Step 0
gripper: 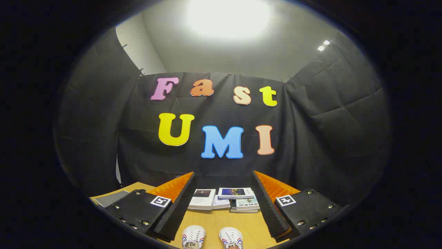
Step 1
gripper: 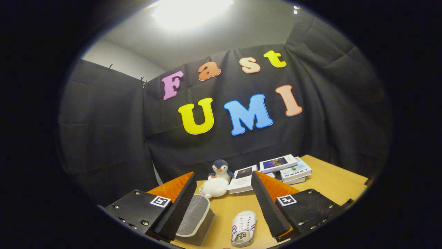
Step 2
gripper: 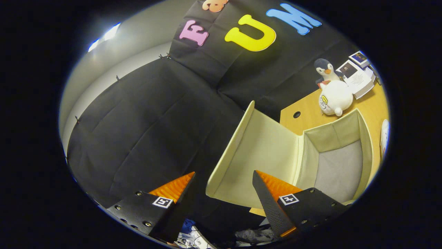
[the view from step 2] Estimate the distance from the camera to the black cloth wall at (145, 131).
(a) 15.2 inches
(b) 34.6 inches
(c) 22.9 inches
(c) 22.9 inches
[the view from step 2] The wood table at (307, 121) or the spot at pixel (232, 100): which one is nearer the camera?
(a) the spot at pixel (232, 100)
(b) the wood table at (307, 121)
(b) the wood table at (307, 121)
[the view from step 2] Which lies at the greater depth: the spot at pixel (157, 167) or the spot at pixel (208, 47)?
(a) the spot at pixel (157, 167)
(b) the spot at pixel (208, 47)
(b) the spot at pixel (208, 47)
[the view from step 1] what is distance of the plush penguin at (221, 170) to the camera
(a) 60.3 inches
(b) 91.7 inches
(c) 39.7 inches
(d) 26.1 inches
(d) 26.1 inches
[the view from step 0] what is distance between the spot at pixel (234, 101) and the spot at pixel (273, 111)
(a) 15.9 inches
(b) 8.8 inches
(a) 15.9 inches
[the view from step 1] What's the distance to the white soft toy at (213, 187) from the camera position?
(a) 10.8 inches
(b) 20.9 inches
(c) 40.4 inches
(b) 20.9 inches
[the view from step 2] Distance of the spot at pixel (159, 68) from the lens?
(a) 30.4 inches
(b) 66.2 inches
(a) 30.4 inches
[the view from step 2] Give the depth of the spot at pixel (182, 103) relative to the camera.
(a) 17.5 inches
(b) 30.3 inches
(b) 30.3 inches
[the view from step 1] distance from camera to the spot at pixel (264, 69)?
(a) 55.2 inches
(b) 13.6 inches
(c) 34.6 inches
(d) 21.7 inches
(c) 34.6 inches
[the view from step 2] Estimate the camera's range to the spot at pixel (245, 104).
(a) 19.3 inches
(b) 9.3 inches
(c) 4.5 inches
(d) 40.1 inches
(d) 40.1 inches
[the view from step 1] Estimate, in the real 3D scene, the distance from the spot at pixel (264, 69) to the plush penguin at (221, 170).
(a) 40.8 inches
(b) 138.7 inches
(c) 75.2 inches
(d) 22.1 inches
(a) 40.8 inches
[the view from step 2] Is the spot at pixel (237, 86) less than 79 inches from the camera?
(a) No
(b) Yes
(b) Yes
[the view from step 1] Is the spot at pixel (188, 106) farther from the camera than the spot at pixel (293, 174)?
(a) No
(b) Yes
(b) Yes
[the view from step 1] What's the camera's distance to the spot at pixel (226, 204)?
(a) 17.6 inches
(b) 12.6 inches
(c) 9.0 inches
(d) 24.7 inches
(a) 17.6 inches
